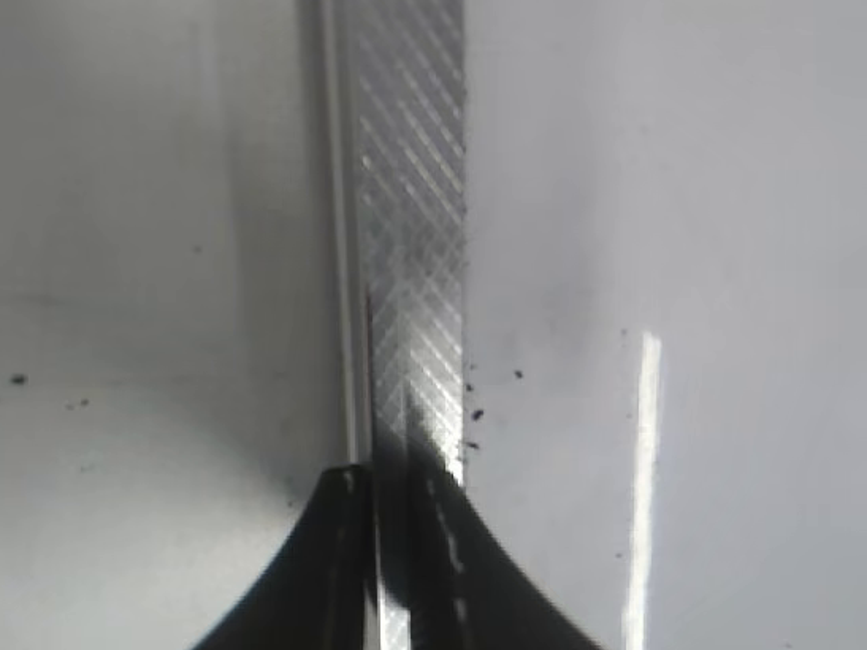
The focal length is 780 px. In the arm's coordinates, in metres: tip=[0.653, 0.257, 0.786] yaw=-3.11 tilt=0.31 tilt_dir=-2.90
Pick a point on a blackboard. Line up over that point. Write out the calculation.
Blackboard: pixel (645, 284)
Where the gripper would land: (357, 515)
Offset right in the image ≈ 0.048 m
Offset up in the image ≈ 0.036 m
Image right, in the arm's axes = (cos(yaw), sin(yaw)) = (cos(-3.11), sin(-3.11)) = (-1.000, -0.032)
Image up, in the arm's axes = (-sin(yaw), cos(yaw)) = (0.032, -1.000)
Move = offset right × image right + offset up × image up = 0.048 × (-1.000, -0.032) + 0.036 × (0.032, -1.000) = (-0.047, -0.038) m
Goal = tip + move = (0.653, 0.257) + (-0.047, -0.038) = (0.606, 0.219) m
Distance to move = √((-0.047)² + (-0.038)²) = 0.060 m
Lined up to begin with (within 0.02 m)? 0.060 ≥ 0.02, so no
